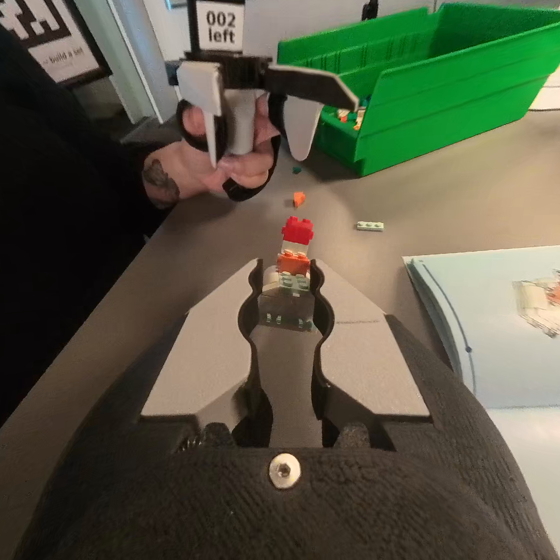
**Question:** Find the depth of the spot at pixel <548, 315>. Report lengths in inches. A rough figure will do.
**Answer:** 6 inches

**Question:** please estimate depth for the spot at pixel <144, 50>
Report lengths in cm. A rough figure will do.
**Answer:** 251 centimetres

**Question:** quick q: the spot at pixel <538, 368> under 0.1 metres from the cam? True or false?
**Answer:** false

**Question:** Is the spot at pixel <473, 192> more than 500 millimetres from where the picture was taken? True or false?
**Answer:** false

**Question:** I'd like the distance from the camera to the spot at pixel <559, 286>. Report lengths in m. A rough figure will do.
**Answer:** 0.17 metres

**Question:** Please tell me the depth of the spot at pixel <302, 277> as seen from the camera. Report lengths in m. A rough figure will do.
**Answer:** 0.15 metres

